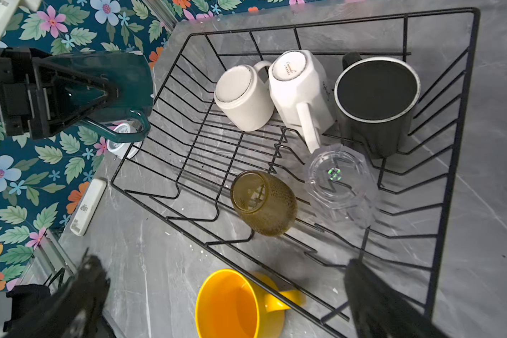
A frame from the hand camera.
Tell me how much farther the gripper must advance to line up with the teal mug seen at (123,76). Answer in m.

0.207 m

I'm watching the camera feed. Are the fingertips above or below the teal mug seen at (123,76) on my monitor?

Below

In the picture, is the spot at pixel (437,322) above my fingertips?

No

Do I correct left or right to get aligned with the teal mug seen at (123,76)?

Left

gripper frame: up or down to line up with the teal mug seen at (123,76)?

Up

